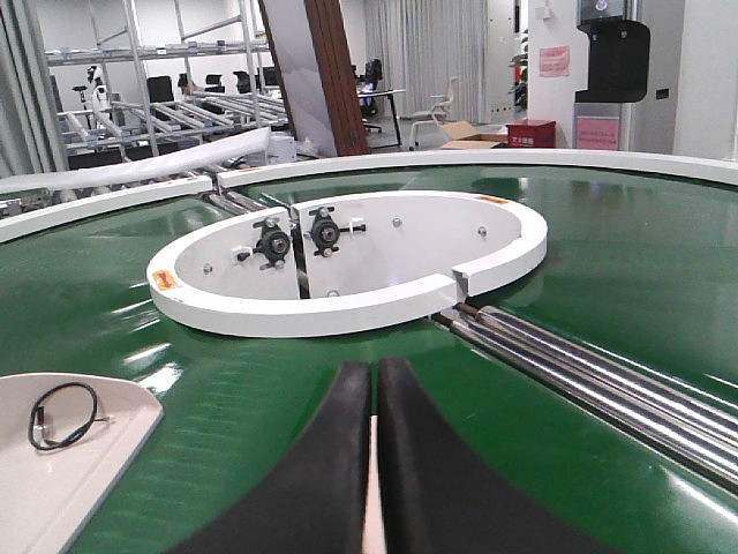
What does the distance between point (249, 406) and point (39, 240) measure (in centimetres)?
92.1

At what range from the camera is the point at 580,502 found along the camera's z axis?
0.407m

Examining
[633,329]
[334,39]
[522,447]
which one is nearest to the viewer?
[522,447]

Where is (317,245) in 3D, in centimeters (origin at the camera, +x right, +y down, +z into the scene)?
(-11.0, -2.5, 119.7)

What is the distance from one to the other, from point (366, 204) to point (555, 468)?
0.832m

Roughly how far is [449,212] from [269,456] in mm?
758

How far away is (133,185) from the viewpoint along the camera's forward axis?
1.950 m

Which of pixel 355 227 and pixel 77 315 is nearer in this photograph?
pixel 77 315

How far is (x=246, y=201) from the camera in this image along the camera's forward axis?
56.79 inches

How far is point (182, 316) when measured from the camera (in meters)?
0.733

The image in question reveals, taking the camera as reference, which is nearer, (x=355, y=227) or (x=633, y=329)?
(x=633, y=329)

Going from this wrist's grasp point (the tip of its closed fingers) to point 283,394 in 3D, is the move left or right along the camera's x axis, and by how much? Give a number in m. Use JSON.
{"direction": "left", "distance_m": 0.087}

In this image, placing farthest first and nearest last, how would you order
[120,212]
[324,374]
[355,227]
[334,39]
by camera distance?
[334,39] → [120,212] → [355,227] → [324,374]

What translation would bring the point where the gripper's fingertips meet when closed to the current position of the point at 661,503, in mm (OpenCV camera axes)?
(202, 142, 279)

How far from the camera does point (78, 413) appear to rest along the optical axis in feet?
1.814

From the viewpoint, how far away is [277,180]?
1694 millimetres

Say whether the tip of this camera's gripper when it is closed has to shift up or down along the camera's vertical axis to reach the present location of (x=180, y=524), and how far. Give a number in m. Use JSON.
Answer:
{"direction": "down", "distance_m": 0.167}

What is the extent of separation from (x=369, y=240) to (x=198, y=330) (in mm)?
555

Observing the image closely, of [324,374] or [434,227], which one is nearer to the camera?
[324,374]

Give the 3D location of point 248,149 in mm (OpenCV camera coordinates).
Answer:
(-429, -380, 2014)

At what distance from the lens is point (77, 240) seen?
1214 mm

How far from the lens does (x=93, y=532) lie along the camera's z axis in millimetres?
420

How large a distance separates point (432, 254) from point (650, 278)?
1.558 feet

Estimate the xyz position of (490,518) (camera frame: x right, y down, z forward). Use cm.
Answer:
(1.4, 3.1, 6.7)

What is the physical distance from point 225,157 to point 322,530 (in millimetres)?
2041

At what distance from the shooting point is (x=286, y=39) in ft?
7.355

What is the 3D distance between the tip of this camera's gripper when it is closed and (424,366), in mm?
494
